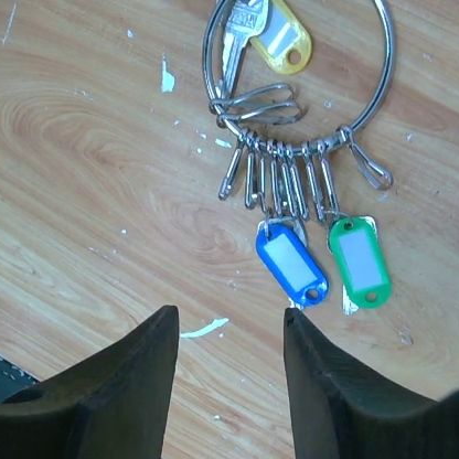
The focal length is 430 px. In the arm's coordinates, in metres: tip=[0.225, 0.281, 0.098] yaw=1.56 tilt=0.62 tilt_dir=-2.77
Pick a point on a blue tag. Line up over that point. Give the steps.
Blue tag: at (291, 263)
Where the gripper would land: (275, 256)
Offset right in the picture ≈ 0.009 m
Offset up in the picture ≈ -0.003 m
Picture right, in the arm's axes = (cos(yaw), sin(yaw)) = (cos(1.56), sin(1.56)) = (0.011, 1.000)
Picture up, in the arm's axes = (-sin(yaw), cos(yaw)) = (-1.000, 0.011)
Move = offset right × picture right + offset up × picture up = 0.009 × (0.011, 1.000) + (-0.003) × (-1.000, 0.011) = (0.003, 0.009) m
Goal = tip + move = (0.225, 0.281) + (0.003, 0.009) = (0.228, 0.290) m
Length of the move = √(0.003² + 0.009²) = 0.009 m
Lined up to begin with (within 0.02 m)? 0.009 < 0.02, so yes
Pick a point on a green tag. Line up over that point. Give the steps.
Green tag: at (359, 258)
Where the gripper would land: (275, 256)
Offset right in the picture ≈ 0.042 m
Offset up in the picture ≈ 0.002 m
Picture right, in the arm's axes = (cos(yaw), sin(yaw)) = (cos(1.56), sin(1.56)) = (0.011, 1.000)
Picture up, in the arm's axes = (-sin(yaw), cos(yaw)) = (-1.000, 0.011)
Move = offset right × picture right + offset up × picture up = 0.042 × (0.011, 1.000) + 0.002 × (-1.000, 0.011) = (-0.002, 0.042) m
Goal = tip + move = (0.225, 0.281) + (-0.002, 0.042) = (0.223, 0.323) m
Length of the move = √((-0.002)² + 0.042²) = 0.042 m
Lined up to begin with (within 0.02 m)? 0.042 ≥ 0.02, so no
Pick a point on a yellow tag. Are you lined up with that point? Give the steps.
Yellow tag: at (280, 39)
Where the gripper would land: (275, 256)
Offset right in the picture ≈ 0.000 m
Offset up in the picture ≈ 0.102 m
Picture right, in the arm's axes = (cos(yaw), sin(yaw)) = (cos(1.56), sin(1.56)) = (0.011, 1.000)
Picture up, in the arm's axes = (-sin(yaw), cos(yaw)) = (-1.000, 0.011)
Move = offset right × picture right + offset up × picture up = 0.000 × (0.011, 1.000) + 0.102 × (-1.000, 0.011) = (-0.102, 0.001) m
Goal = tip + move = (0.225, 0.281) + (-0.102, 0.001) = (0.123, 0.282) m
Length of the move = √((-0.102)² + 0.001²) = 0.102 m
Lined up (within 0.02 m)? 0.102 ≥ 0.02, so no
